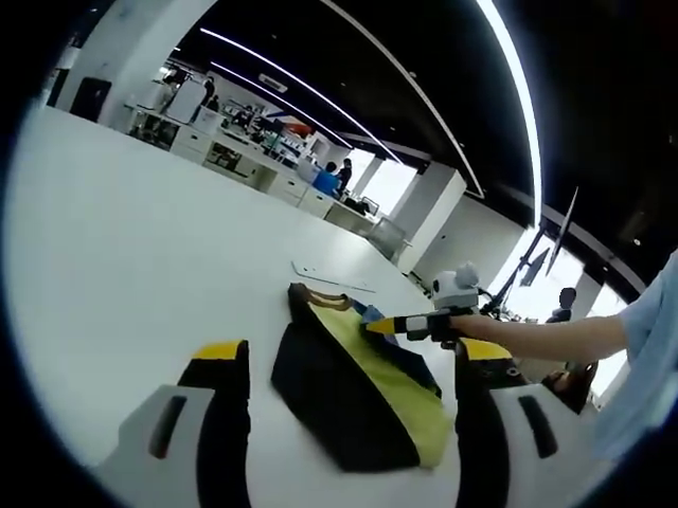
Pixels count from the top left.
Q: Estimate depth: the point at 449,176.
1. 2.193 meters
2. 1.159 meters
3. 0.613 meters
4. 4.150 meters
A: 4. 4.150 meters
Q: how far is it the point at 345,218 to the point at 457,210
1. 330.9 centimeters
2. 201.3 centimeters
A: 1. 330.9 centimeters
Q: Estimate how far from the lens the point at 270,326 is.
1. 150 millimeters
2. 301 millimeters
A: 2. 301 millimeters
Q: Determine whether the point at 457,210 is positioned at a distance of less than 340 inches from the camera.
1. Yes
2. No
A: 1. Yes
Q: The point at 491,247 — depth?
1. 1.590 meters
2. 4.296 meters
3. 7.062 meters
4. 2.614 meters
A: 2. 4.296 meters
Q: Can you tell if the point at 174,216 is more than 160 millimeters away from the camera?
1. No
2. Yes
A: 2. Yes
